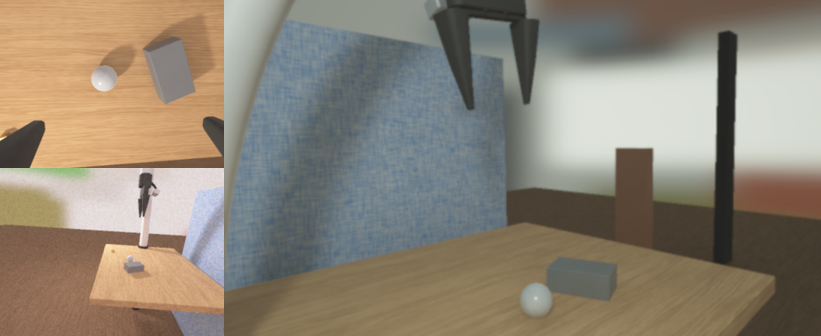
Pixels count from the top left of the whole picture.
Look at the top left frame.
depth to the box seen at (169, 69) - 39 cm
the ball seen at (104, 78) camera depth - 37 cm
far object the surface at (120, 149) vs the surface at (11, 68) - the surface at (120, 149)
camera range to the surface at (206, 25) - 42 cm
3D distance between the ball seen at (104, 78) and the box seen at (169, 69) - 11 cm
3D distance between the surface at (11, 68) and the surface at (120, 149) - 25 cm
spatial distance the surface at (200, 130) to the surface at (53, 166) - 30 cm
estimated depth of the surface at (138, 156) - 47 cm
